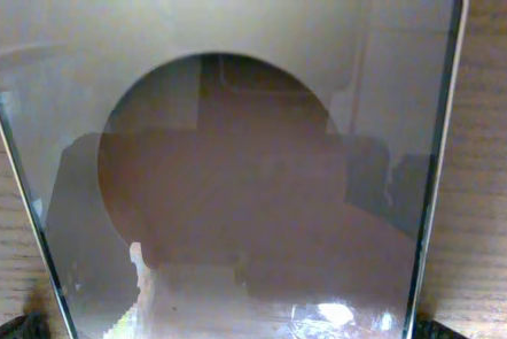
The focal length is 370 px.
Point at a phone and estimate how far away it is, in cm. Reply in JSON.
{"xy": [224, 126], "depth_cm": 6.7}
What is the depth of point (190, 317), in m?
0.085
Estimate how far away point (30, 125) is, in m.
0.067
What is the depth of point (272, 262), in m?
0.079
